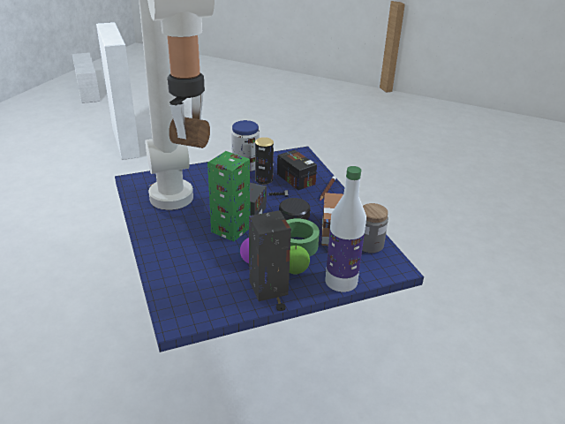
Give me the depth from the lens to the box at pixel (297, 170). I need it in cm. Around 161 cm.
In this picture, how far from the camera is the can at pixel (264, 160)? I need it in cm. Around 161 cm.
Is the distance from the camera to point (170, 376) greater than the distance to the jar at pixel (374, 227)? Yes.
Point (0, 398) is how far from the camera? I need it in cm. Around 184 cm.
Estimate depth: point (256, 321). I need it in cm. Around 121 cm.
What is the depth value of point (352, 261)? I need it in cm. Around 123 cm.
